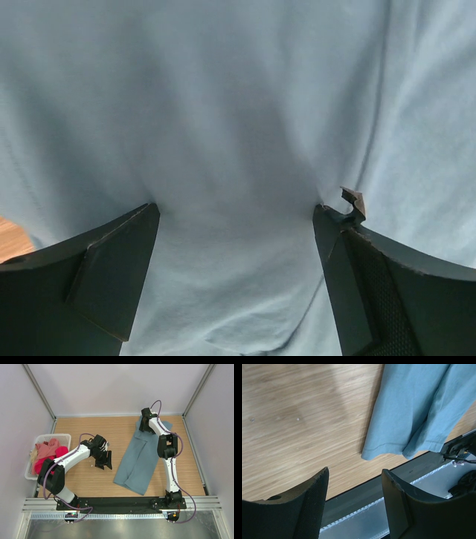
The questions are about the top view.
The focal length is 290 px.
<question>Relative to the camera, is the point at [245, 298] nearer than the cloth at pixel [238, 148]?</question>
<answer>No.</answer>
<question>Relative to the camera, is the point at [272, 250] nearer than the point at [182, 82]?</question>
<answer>No.</answer>
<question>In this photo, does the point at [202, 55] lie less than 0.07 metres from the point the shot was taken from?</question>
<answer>No.</answer>
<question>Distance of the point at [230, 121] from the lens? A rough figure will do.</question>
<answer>Roughly 0.14 metres from the viewpoint.</answer>
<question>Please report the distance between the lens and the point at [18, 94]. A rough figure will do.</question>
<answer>About 0.13 metres.</answer>
